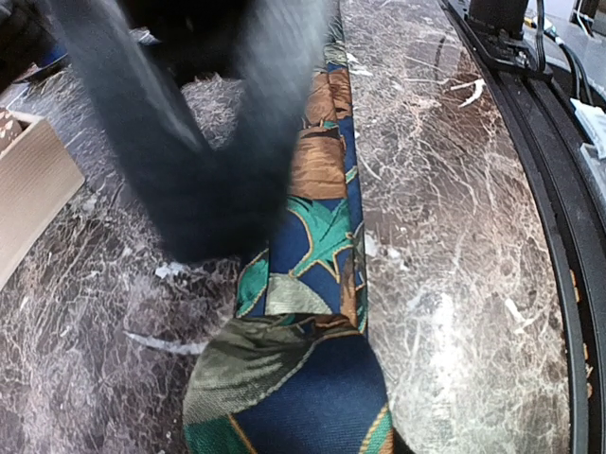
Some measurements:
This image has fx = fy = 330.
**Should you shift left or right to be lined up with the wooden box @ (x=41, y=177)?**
left

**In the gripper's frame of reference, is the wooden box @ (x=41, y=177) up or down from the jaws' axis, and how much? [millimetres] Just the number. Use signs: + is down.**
-55

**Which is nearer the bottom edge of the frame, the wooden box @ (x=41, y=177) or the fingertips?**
the fingertips

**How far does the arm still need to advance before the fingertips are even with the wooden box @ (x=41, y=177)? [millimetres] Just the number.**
81

